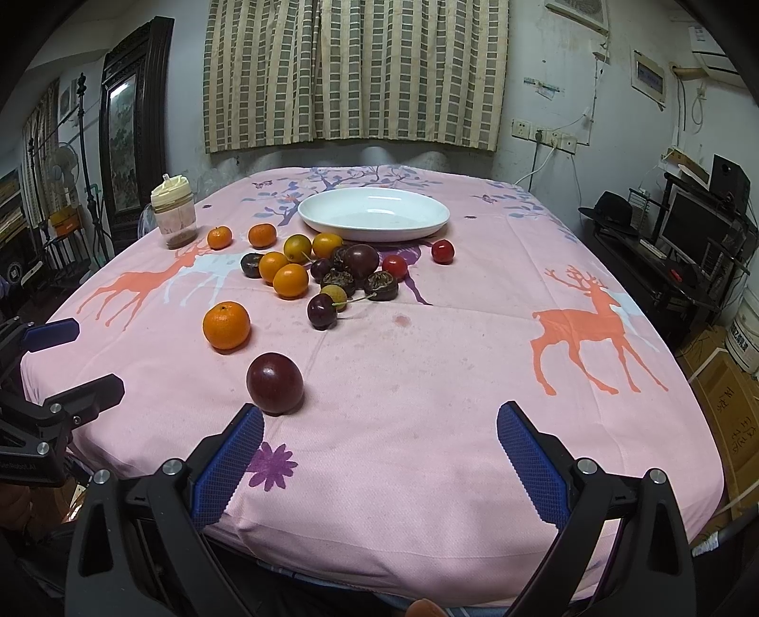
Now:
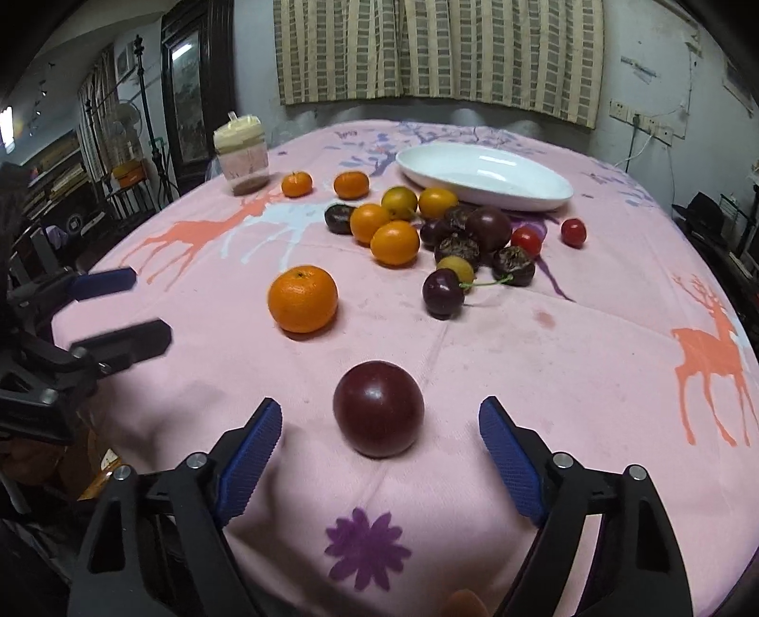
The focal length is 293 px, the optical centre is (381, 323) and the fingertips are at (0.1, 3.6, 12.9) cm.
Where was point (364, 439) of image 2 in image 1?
[265, 402]
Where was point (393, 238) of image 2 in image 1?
[288, 277]
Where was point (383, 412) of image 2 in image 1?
[275, 383]
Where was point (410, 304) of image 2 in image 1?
[300, 322]
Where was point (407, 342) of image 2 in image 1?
[297, 347]
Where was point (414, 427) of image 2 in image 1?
[297, 394]
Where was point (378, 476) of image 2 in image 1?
[276, 425]
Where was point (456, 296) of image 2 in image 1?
[330, 312]
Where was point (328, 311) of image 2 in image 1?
[243, 332]
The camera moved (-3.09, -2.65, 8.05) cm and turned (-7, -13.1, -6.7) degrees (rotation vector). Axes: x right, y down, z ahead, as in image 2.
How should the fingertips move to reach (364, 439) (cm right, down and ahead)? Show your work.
Same point in image 1: (265, 402)
Lens distortion: small
Without the rotation = (265, 402) rotated by (7, 13.1, 6.7) degrees = (333, 352)
Parallax in y = 352 - 439 = -87 px
Pixels from centre = 352 - 323 = 29 px
Depth = (focal length * move down - pixels from centre * move ahead) / parallax = (293 * (-2.65) - 29 * 8.05) / (-87) = (-776.45 - 233.45) / (-87) = -1009.9 / (-87) = 11.6 cm
Right of the camera ≈ -0.7 cm
Down from the camera ≈ 4.9 cm
From the fingertips = (right, down, depth) - fingertips = (-0.7, 4.9, 11.6) - (0.1, 3.6, 12.9) = (-0.8, 1.3, -1.3) cm
Would closing now pinch that exact spot? yes
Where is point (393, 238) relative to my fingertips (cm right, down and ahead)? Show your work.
Same point in image 1: (288, 277)
Lens distortion: too large to triangulate
Depth ≈ 21.5 cm
Right of the camera ≈ 0.9 cm
Down from the camera ≈ -6.4 cm
From the fingertips = (right, down, depth) - fingertips = (0.9, -6.4, 21.5) - (0.1, 3.6, 12.9) = (0.8, -10.0, 8.6) cm
Would closing now pinch that exact spot? no
